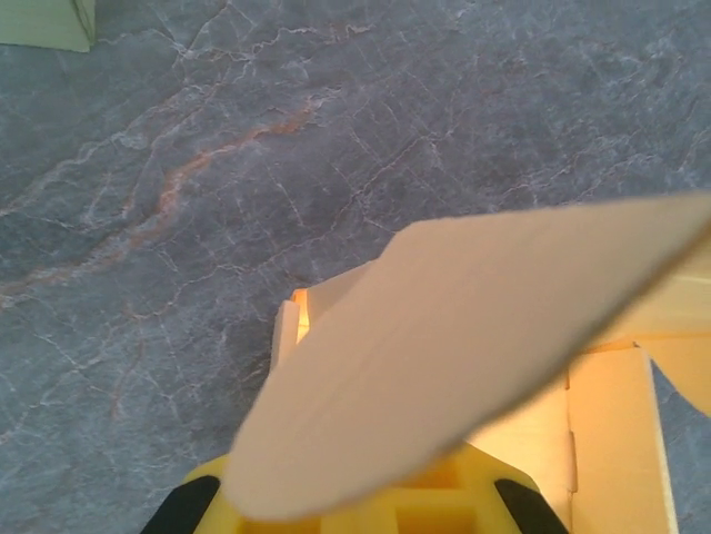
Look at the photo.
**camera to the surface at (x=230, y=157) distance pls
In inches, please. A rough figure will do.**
Depth: 8 inches.

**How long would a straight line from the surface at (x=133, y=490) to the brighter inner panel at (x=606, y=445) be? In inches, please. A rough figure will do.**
approx 7 inches

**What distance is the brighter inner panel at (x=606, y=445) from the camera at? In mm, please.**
Looks like 163 millimetres.

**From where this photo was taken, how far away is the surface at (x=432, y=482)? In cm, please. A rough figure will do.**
Roughly 7 centimetres from the viewpoint.

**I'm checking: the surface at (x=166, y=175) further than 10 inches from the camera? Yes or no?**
no

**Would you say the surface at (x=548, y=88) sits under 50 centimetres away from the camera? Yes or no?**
yes

